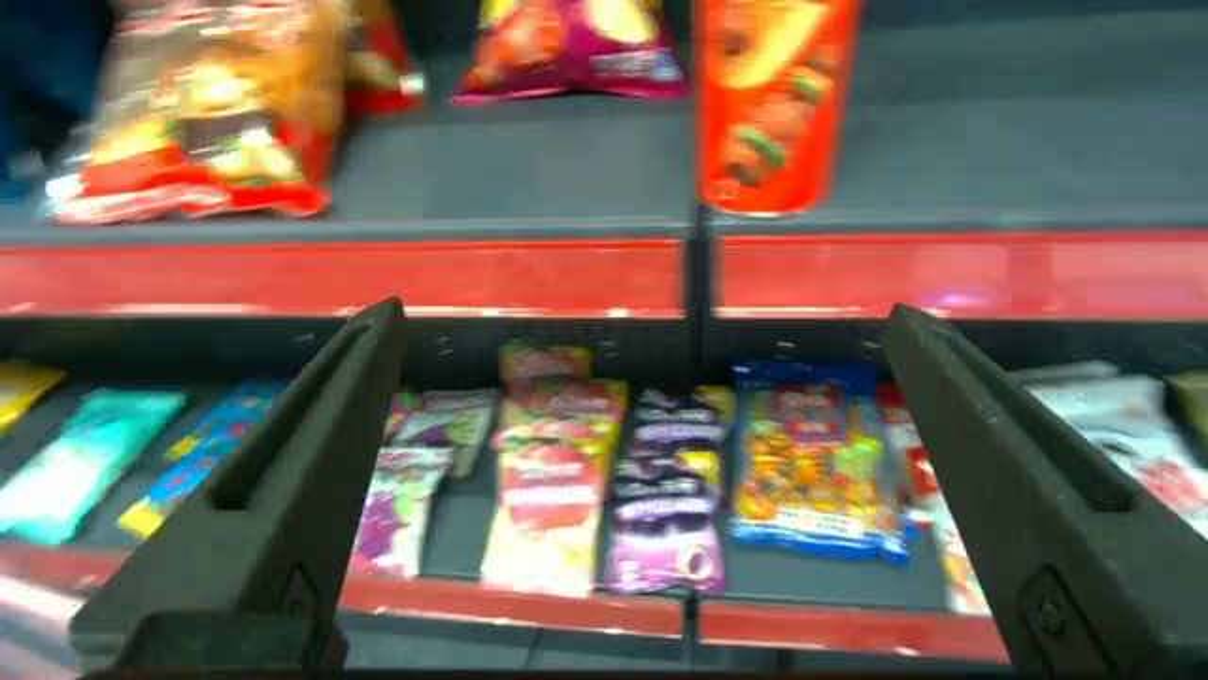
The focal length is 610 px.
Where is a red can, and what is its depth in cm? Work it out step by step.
Position in the image: (774, 114)
Endpoints: (701, 107), (842, 107)
Size in the image = 842 − 701 = 141 px
Real size ≈ 6.3 cm
Distance = focal length × real size ÷ size in the image = 610 × 6.3 ÷ 141 = 27.3 cm
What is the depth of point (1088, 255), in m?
0.260
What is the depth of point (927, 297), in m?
0.277
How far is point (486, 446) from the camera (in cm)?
72.7
